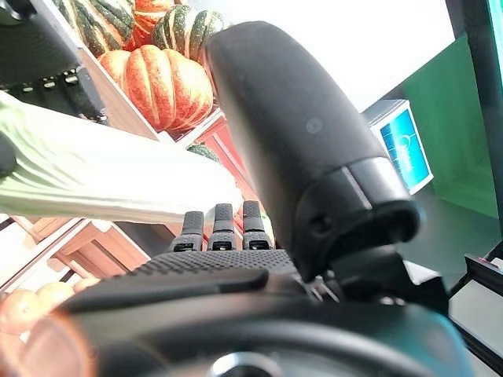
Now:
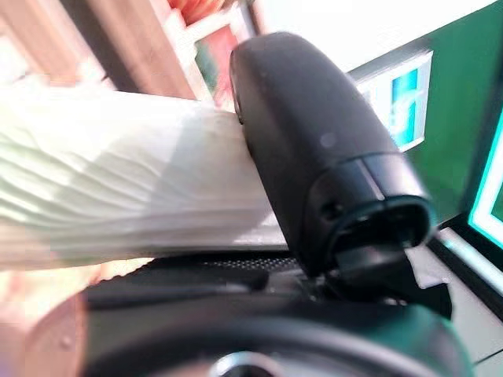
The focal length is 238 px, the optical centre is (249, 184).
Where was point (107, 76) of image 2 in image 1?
hidden
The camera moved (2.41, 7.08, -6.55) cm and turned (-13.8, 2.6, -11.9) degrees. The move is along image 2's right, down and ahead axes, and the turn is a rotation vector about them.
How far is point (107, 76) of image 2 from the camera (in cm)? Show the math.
Same point in image 1: hidden, so can't triangulate
Estimated depth: about 38.6 cm
